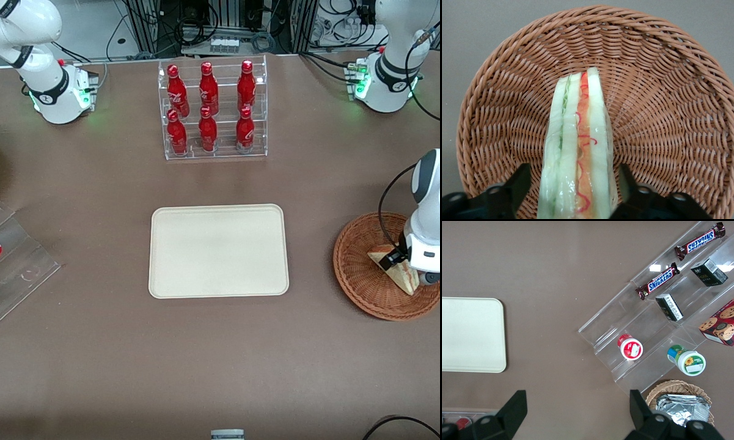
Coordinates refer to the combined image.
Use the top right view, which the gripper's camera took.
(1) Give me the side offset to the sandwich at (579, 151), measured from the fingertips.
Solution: Approximately 0.5 cm right.
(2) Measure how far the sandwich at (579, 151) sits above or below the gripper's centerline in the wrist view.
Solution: 2.7 cm up relative to the gripper axis.
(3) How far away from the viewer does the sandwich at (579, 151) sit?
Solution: It's about 13.5 cm away.
